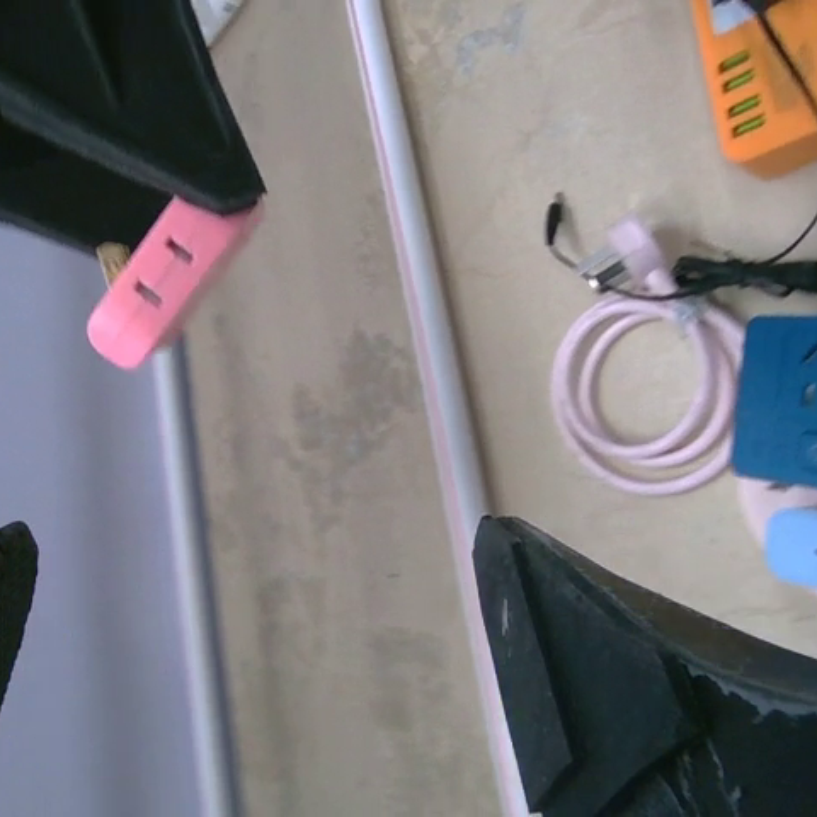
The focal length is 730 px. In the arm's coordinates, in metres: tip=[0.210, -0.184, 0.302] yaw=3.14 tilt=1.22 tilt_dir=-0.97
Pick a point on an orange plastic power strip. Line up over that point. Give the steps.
Orange plastic power strip: at (773, 140)
Spot straight below the gripper: (811, 492)
Error right in the image: about -0.014 m
Error up in the image: about 0.149 m
Image right, in the arm's axes = (cos(yaw), sin(yaw)) = (cos(3.14), sin(3.14)) = (-1.000, 0.002)
Image up, in the arm's axes = (-sin(yaw), cos(yaw)) = (-0.002, -1.000)
Move = error right * image right + error up * image up = -0.014 * (-1.000, 0.002) + 0.149 * (-0.002, -1.000) = (0.014, -0.149) m
New position = tip + move = (0.210, -0.184) + (0.014, -0.149) = (0.224, -0.333) m
Length of the move = sqrt(0.014^2 + (-0.149)^2) = 0.150 m
Lined up to begin with (within 0.02 m)? 0.150 >= 0.02, so no
